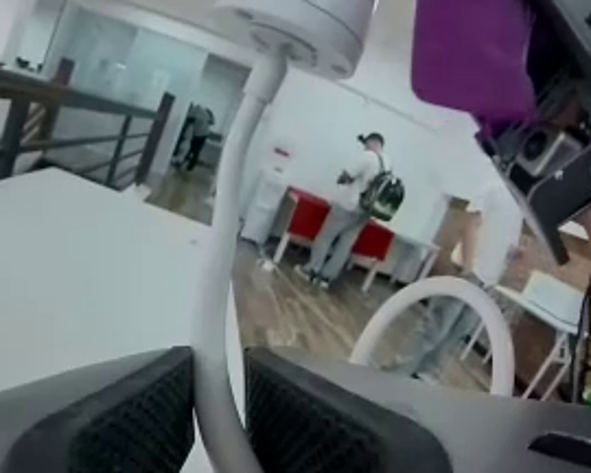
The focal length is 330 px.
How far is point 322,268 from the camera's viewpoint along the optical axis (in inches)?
146.79

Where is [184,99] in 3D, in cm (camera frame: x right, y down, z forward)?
(-196.5, -251.0, 545.4)

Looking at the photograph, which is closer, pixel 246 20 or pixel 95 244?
pixel 246 20

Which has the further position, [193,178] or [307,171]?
[193,178]

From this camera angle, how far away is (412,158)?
15.066ft

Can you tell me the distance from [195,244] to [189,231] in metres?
0.076

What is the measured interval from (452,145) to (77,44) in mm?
6666

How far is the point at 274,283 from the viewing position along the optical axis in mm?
3129

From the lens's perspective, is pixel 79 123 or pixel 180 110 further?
pixel 180 110

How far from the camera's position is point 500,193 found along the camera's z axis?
2127 mm

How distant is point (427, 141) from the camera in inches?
180.19

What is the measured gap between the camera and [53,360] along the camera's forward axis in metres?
0.322

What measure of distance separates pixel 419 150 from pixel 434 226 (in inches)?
45.33

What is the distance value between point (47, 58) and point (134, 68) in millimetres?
1658

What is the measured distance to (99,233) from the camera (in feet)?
2.151

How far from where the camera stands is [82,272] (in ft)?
1.634

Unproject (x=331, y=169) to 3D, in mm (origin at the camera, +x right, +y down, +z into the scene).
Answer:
(493, -875, 4385)
